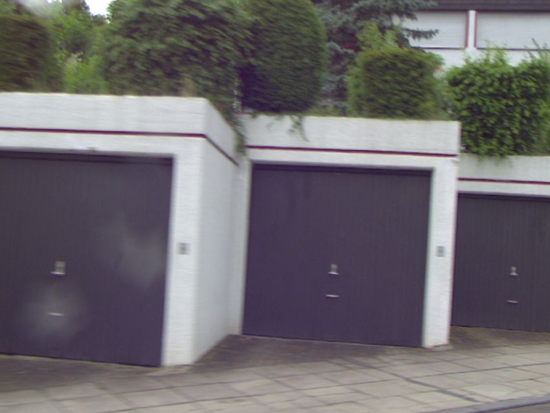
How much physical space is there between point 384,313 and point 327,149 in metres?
2.22

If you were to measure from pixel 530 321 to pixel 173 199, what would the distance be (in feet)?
22.8

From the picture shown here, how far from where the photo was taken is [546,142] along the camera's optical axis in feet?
41.1

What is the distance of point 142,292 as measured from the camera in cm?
710

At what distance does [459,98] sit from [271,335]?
530cm

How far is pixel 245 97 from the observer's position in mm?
9829

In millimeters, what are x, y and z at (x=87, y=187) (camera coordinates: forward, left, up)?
(7188, 2004, 187)

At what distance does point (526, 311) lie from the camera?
1130 cm

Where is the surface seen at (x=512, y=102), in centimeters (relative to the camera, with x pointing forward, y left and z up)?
(1129, -386, 162)

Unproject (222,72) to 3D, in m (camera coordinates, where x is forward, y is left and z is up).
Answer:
(8.87, 0.68, 1.67)

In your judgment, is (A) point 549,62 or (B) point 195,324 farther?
(A) point 549,62

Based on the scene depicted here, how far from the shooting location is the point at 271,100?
951cm

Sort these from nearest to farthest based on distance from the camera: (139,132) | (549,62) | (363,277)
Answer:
(139,132), (363,277), (549,62)

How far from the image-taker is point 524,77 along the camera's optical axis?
11200 millimetres

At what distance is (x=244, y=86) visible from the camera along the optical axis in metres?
9.49

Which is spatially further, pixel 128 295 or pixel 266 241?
pixel 266 241

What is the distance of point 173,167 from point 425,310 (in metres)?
3.88

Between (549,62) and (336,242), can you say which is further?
(549,62)

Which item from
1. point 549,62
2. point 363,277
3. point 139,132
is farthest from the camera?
point 549,62

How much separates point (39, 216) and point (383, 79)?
4800 mm

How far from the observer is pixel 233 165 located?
914 centimetres

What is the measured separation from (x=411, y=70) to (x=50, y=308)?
543 cm

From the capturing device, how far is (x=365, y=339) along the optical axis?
8980 mm
